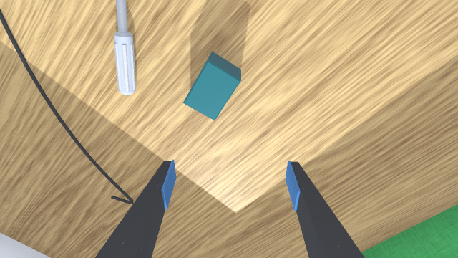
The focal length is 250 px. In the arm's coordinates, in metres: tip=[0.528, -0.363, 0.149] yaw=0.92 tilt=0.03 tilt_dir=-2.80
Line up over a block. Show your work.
Block: at (213, 86)
Spot straight below the gripper: (234, 100)
Error right in the picture ≈ -0.017 m
Error up in the picture ≈ 0.029 m
Picture right, in the arm's axes = (cos(yaw), sin(yaw)) = (cos(0.92), sin(0.92)) = (0.606, 0.796)
Picture up, in the arm's axes = (-sin(yaw), cos(yaw)) = (-0.796, 0.606)
Move = error right × picture right + error up × picture up = -0.017 × (0.606, 0.796) + 0.029 × (-0.796, 0.606) = (-0.033, 0.004) m
Target = tip + move = (0.528, -0.363) + (-0.033, 0.004) = (0.495, -0.359) m
Length of the move = √((-0.033)² + 0.004²) = 0.033 m
Lined up before the move (within 0.02 m)? 0.033 ≥ 0.02, so no
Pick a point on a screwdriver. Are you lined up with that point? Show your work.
Screwdriver: at (124, 52)
Spot straight below the gripper: (234, 100)
Error right in the picture ≈ -0.102 m
Error up in the picture ≈ 0.053 m
Picture right, in the arm's axes = (cos(yaw), sin(yaw)) = (cos(0.92), sin(0.92)) = (0.606, 0.796)
Picture up, in the arm's axes = (-sin(yaw), cos(yaw)) = (-0.796, 0.606)
Move = error right × picture right + error up × picture up = -0.102 × (0.606, 0.796) + 0.053 × (-0.796, 0.606) = (-0.104, -0.049) m
Target = tip + move = (0.528, -0.363) + (-0.104, -0.049) = (0.424, -0.412) m
Length of the move = √((-0.104)² + (-0.049)²) = 0.115 m
Lined up (within 0.02 m)? 0.115 ≥ 0.02, so no
